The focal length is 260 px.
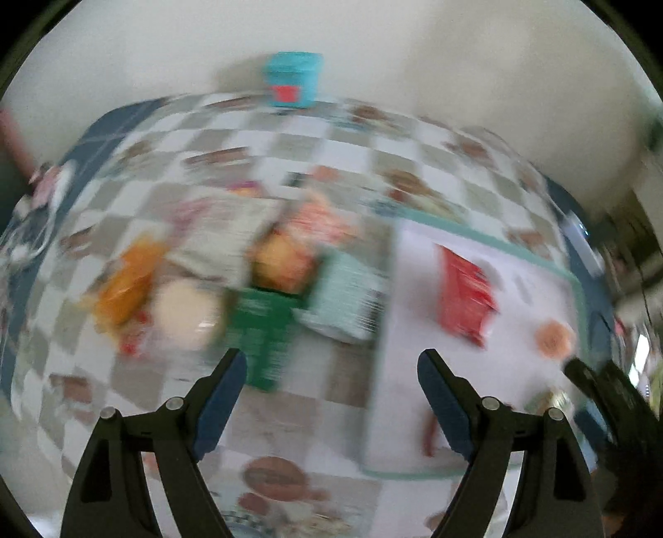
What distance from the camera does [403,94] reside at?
342mm

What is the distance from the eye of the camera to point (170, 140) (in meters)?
0.296

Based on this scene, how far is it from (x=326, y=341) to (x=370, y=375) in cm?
4.6

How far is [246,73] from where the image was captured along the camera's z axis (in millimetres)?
338

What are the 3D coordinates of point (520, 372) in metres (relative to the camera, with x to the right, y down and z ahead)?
(0.200, 0.093, 0.202)

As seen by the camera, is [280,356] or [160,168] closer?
[280,356]

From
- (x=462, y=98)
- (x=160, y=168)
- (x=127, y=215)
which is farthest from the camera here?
(x=462, y=98)

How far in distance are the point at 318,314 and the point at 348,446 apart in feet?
0.360

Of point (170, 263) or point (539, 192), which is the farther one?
point (539, 192)

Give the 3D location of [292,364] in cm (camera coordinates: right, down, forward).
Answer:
(-3.0, 6.4, 19.4)

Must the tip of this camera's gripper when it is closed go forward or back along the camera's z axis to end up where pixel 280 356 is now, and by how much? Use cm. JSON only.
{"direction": "forward", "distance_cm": 4.0}

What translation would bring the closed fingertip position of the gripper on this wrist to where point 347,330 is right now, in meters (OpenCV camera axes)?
(0.012, -0.001, 0.050)

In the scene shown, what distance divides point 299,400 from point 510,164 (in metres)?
0.504

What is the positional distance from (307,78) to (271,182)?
19.6 centimetres

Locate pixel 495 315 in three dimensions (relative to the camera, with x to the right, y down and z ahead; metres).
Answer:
(0.173, 0.033, 0.225)

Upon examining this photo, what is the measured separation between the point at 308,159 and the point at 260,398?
0.269m

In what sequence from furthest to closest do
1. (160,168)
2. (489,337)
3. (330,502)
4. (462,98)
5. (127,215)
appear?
(462,98)
(160,168)
(127,215)
(489,337)
(330,502)

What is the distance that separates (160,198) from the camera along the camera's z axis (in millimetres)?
248

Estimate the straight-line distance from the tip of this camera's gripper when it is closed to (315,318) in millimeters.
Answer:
47

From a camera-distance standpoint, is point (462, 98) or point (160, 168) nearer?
point (160, 168)

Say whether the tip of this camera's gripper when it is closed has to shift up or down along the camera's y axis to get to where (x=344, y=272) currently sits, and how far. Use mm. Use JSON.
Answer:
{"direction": "up", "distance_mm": 44}

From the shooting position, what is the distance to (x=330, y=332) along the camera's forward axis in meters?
0.186

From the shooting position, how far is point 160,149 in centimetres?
28.7

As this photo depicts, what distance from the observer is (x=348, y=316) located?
18.3 cm

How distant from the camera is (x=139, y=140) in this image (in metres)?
0.297

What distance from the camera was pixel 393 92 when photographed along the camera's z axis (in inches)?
13.49

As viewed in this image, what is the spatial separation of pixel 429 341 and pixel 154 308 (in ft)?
0.753
